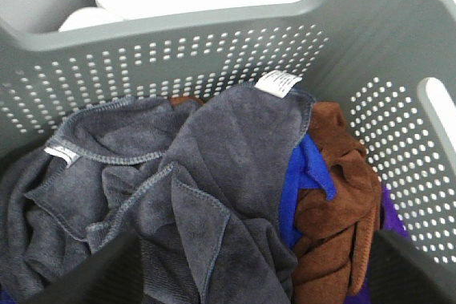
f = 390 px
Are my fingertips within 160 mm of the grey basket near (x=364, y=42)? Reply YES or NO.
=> NO
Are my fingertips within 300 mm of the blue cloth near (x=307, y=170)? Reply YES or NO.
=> YES
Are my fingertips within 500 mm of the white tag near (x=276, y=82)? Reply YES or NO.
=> YES
